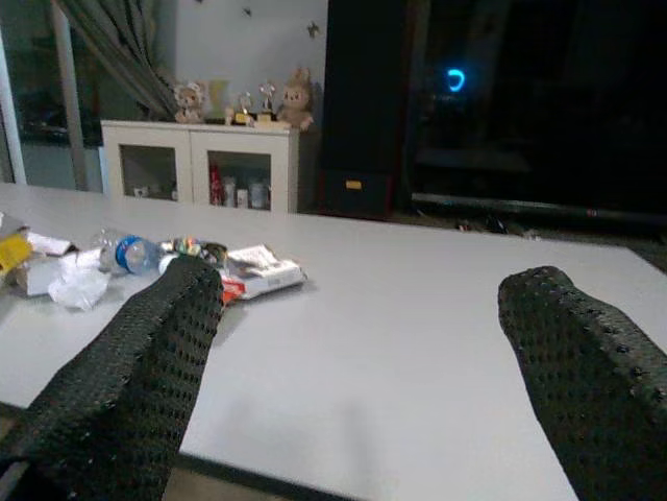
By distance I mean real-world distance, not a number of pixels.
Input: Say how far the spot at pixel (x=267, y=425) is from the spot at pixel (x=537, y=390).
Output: 262 mm
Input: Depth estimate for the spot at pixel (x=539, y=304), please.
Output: 85 mm
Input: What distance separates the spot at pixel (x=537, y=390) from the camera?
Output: 87 mm
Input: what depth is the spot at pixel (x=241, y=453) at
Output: 283 mm
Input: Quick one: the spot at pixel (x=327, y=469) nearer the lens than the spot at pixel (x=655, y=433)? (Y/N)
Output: N
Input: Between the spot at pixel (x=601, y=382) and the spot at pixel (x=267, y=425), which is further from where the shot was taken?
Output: the spot at pixel (x=267, y=425)
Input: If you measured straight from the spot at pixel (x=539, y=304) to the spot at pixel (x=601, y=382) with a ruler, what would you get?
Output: 21 mm
